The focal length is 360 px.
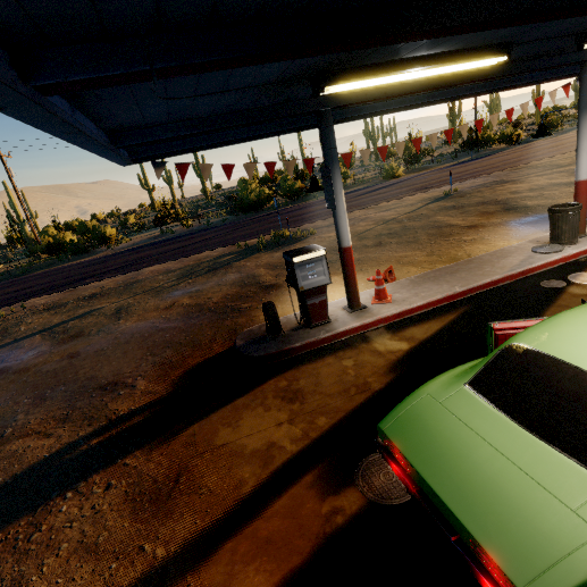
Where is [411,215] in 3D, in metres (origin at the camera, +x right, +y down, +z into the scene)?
(4.95, -3.29, 15.27)

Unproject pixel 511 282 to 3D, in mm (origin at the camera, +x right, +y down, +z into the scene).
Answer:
(4709, -246, 7893)

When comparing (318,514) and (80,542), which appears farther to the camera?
(80,542)

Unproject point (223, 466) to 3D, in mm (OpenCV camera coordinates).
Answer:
(-905, 2212, 4666)

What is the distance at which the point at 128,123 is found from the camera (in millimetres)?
5041

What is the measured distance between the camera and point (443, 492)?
105 inches

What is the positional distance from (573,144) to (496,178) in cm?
1007

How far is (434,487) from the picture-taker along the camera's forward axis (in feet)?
8.95

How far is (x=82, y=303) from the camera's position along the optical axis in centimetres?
1313

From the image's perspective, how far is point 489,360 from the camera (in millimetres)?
3380

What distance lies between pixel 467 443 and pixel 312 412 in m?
2.59

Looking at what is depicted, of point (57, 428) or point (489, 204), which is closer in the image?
point (57, 428)

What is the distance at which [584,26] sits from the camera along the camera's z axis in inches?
207

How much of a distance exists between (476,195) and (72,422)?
664 inches

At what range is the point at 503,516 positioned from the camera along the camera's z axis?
7.72 ft

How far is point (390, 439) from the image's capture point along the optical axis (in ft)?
10.7

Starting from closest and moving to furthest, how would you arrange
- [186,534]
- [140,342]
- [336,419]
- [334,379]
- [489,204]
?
[186,534]
[336,419]
[334,379]
[140,342]
[489,204]

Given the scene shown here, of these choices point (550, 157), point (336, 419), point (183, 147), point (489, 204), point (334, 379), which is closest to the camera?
point (336, 419)

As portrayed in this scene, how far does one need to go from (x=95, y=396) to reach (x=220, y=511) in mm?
4148

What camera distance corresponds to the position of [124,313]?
1113cm

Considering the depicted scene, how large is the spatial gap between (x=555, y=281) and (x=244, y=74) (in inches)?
286

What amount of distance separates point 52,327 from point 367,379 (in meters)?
10.4

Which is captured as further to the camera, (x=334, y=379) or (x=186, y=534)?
(x=334, y=379)
